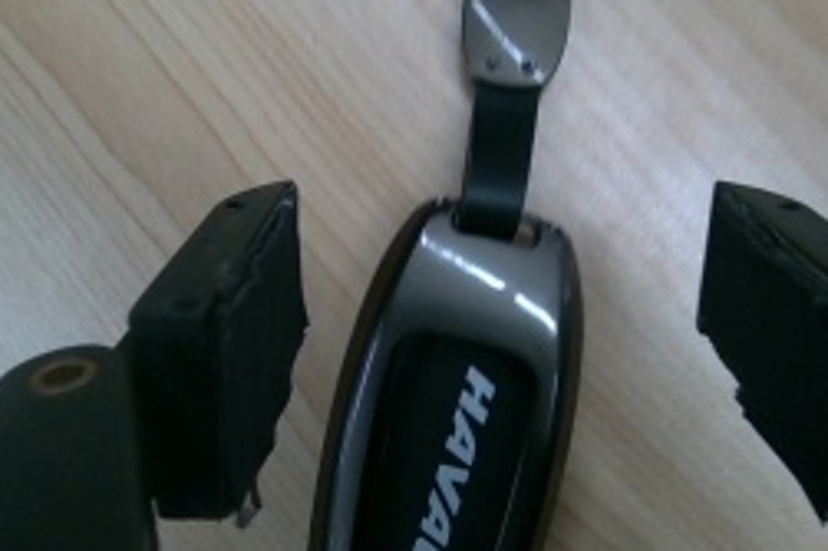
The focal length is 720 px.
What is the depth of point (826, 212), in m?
0.14
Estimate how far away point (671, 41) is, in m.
0.14
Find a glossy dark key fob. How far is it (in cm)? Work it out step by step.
Position in the image: (460, 381)
Edge pixels: (341, 385), (567, 430)
Apparent span = sqrt((567 - 341)^2 + (430 - 385)^2) = 230 px
Physical span ≈ 3.9 cm
Distance = focal length * physical span / apparent span = 720 * 3.9 / 230 = 12.2 cm
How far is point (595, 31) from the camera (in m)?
0.14
